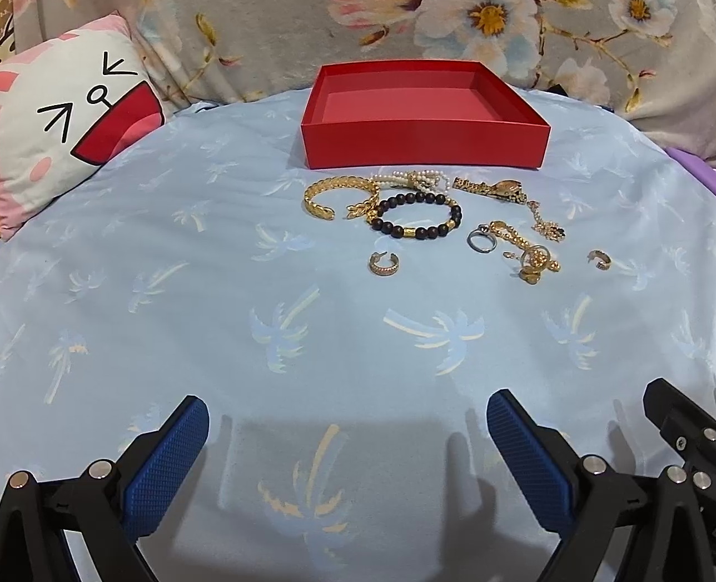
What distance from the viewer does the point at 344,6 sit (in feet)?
1.338

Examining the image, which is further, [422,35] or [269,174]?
[422,35]

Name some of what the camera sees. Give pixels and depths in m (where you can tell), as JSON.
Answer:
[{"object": "silver ring", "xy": [481, 241]}, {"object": "light blue palm-print sheet", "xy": [178, 296], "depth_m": 0.194}, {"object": "pearl strand", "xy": [409, 179]}, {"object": "black bead bracelet", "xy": [417, 216]}, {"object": "empty red box", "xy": [423, 118]}, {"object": "gold cuff", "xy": [339, 197], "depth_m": 0.269}]

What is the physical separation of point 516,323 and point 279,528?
15.0cm

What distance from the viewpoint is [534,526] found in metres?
0.095

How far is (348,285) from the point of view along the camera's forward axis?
7.68 inches

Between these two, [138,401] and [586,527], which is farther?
[138,401]

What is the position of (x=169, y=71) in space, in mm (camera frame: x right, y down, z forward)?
(-359, -427, 484)

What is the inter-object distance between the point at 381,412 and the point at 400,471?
0.028 meters

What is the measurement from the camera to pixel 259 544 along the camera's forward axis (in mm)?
98

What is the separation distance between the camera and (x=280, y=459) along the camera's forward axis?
0.405 ft

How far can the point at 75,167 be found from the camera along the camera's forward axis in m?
0.358

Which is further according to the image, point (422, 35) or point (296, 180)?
point (422, 35)

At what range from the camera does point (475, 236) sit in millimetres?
226

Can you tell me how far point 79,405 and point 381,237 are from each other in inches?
8.54

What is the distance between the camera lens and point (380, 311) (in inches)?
7.08

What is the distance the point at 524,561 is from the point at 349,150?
12.64 inches

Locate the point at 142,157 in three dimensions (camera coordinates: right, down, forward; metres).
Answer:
(-0.316, -0.199, 0.405)
